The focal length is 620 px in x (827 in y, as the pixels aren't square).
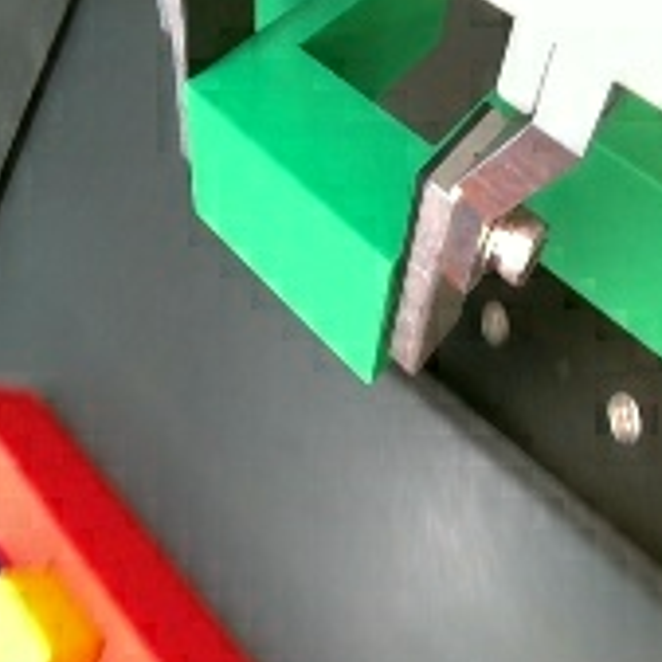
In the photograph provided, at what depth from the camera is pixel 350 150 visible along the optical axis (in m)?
0.143

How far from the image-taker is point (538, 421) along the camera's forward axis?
236 mm

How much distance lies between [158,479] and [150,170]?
0.414 feet

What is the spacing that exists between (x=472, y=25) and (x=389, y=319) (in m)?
0.172

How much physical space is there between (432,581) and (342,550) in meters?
0.039

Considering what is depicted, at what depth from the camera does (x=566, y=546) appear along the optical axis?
23.4 cm

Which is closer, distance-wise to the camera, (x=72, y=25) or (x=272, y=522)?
(x=272, y=522)

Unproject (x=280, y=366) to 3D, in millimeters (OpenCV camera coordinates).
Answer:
(-24, 12, 287)

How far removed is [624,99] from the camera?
16.1 centimetres

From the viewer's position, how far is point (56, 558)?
0.256m

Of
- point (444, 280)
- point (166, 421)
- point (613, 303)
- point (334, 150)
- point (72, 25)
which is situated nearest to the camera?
point (444, 280)

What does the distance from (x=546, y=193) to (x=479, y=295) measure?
0.284ft

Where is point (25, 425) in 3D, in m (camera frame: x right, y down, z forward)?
(-0.159, 0.037, 0.305)

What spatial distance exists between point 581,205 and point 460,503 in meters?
0.118

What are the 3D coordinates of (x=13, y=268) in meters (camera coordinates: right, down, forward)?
(-0.197, -0.029, 0.364)

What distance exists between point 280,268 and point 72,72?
10.87 inches

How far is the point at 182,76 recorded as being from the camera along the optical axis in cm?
15.3

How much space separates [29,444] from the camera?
0.960 feet

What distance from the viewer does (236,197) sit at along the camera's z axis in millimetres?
155

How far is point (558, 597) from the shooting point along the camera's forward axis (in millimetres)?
233

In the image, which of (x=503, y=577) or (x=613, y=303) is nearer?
(x=613, y=303)

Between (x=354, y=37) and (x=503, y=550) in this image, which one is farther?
(x=503, y=550)

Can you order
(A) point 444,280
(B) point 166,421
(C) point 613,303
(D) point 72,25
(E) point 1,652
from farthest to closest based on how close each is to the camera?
(D) point 72,25 → (B) point 166,421 → (E) point 1,652 → (C) point 613,303 → (A) point 444,280
